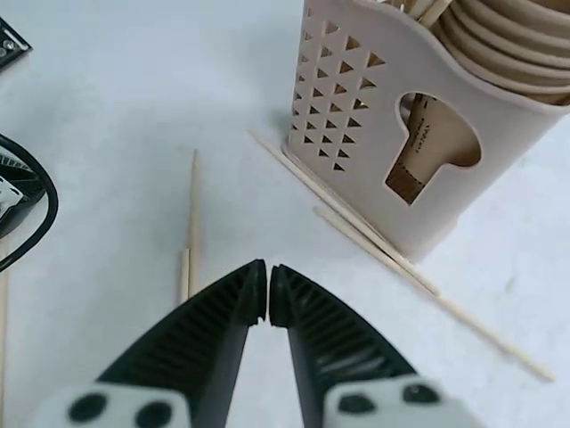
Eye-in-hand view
Is point x=155, y=382 out past 10 centimeters from the camera?
Answer: nope
Is it point x=253, y=269 or point x=424, y=267 that's farther from the camera?
Answer: point x=424, y=267
depth check: point x=543, y=196 beyond point x=313, y=257?
Answer: yep
For this image, determine the depth of point x=38, y=132. [cm] No need to be exact. Leave out the unit.
Answer: 31
For the log: distance between point x=253, y=269 and point x=38, y=132? [cm] No need to be exact. Leave out the unit.
Answer: 27
Does point x=541, y=28 sit beyond the 5.9 centimeters mark from the camera?
Answer: yep
